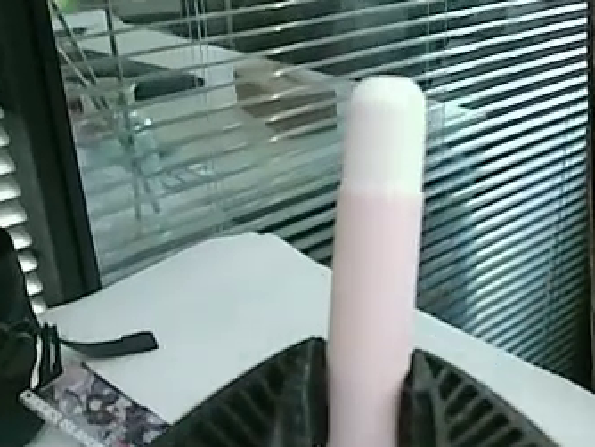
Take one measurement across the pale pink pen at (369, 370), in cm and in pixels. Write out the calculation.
True size ≈ 1.2 cm
Opposite edges: (327, 367), (406, 373)
Size in pixels = √((406 - 327)² + (373 - 367)²) = 79 px
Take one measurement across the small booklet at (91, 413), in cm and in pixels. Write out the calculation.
True size ≈ 4.2 cm
Opposite edges: (75, 436), (113, 385)
Size in pixels = √((113 - 75)² + (436 - 385)²) = 64 px
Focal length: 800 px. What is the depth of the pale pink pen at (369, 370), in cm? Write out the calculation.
Distance from the camera = focal length × true size / size in pixels = 800 × 1.2 / 79 = 12.2 cm
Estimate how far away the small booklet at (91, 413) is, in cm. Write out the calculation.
Distance from the camera = focal length × true size / size in pixels = 800 × 4.2 / 64 = 52.5 cm
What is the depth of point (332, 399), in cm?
12.8
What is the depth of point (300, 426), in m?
0.12
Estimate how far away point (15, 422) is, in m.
0.49
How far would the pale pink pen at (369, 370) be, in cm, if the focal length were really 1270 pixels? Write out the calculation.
Distance from the camera = focal length × true size / size in pixels = 1270 × 1.2 / 79 = 19.3 cm
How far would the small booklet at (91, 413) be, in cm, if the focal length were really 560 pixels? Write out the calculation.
Distance from the camera = focal length × true size / size in pixels = 560 × 4.2 / 64 = 36.8 cm
